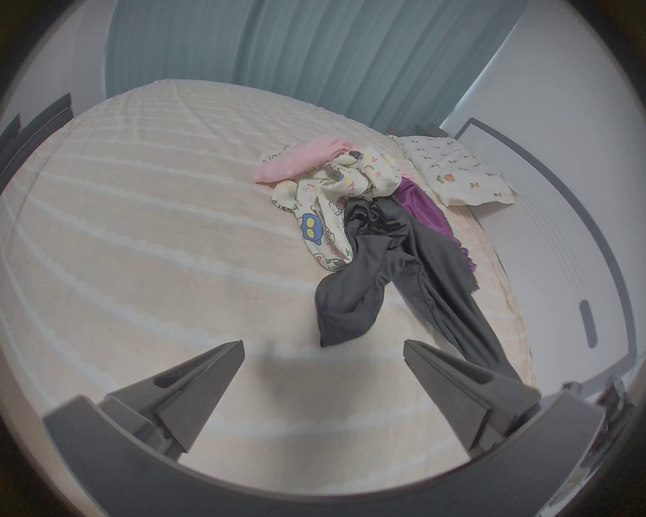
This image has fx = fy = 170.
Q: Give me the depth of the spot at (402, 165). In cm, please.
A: 66.2 cm.
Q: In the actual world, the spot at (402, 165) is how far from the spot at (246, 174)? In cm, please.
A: 66.9 cm.
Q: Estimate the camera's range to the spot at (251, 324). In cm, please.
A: 16.5 cm.
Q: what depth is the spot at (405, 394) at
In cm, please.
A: 17.5 cm.
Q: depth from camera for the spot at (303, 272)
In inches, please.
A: 8.7 in.
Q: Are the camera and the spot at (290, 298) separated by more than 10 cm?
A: Yes.
